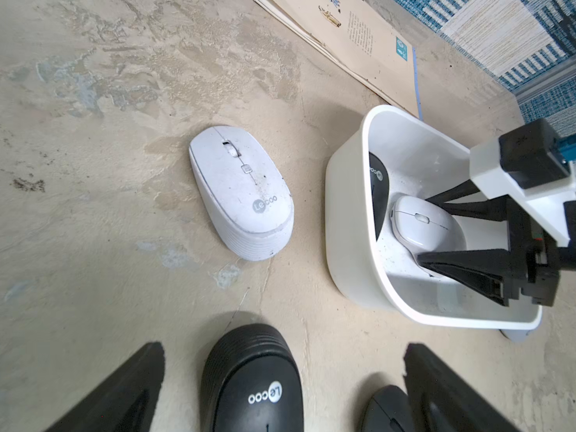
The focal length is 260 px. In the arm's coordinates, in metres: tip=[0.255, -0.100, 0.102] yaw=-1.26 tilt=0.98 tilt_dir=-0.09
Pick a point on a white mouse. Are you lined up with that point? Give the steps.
White mouse: at (425, 228)
Going straight down, the gripper lands at: (227, 345)
Offset right in the image: about 0.198 m
Offset up in the image: about 0.097 m
Image right, in the arm's axes = (cos(yaw), sin(yaw)) = (cos(-1.26), sin(-1.26)) = (0.306, -0.952)
Image up, in the arm's axes = (-sin(yaw), cos(yaw)) = (0.952, 0.306)
Move = offset right * image right + offset up * image up = 0.198 * (0.306, -0.952) + 0.097 * (0.952, 0.306) = (0.153, -0.159) m
New position = tip + move = (0.255, -0.100) + (0.153, -0.159) = (0.408, -0.259) m
Distance to move = sqrt(0.153^2 + (-0.159)^2) = 0.221 m
Lined up (within 0.02 m)? 0.221 >= 0.02, so no
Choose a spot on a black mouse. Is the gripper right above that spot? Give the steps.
Black mouse: at (251, 387)
Going straight down, the gripper lands at: (227, 345)
Offset right in the image: about 0.011 m
Offset up in the image: about -0.018 m
Image right, in the arm's axes = (cos(yaw), sin(yaw)) = (cos(-1.26), sin(-1.26)) = (0.306, -0.952)
Image up, in the arm's axes = (-sin(yaw), cos(yaw)) = (0.952, 0.306)
Move = offset right * image right + offset up * image up = 0.011 * (0.306, -0.952) + (-0.018) * (0.952, 0.306) = (-0.014, -0.016) m
New position = tip + move = (0.255, -0.100) + (-0.014, -0.016) = (0.241, -0.116) m
Distance to move = sqrt((-0.014)^2 + (-0.016)^2) = 0.021 m
Lined up (within 0.02 m)? 0.021 >= 0.02, so no
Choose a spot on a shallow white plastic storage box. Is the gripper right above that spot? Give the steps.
Shallow white plastic storage box: at (376, 273)
Going straight down, the gripper lands at: (227, 345)
Offset right in the image: about 0.076 m
Offset up in the image: about 0.038 m
Image right, in the arm's axes = (cos(yaw), sin(yaw)) = (cos(-1.26), sin(-1.26)) = (0.306, -0.952)
Image up, in the arm's axes = (-sin(yaw), cos(yaw)) = (0.952, 0.306)
Move = offset right * image right + offset up * image up = 0.076 * (0.306, -0.952) + 0.038 * (0.952, 0.306) = (0.059, -0.061) m
New position = tip + move = (0.255, -0.100) + (0.059, -0.061) = (0.314, -0.161) m
Distance to move = sqrt(0.059^2 + (-0.061)^2) = 0.085 m
Lined up (within 0.02 m)? 0.085 >= 0.02, so no
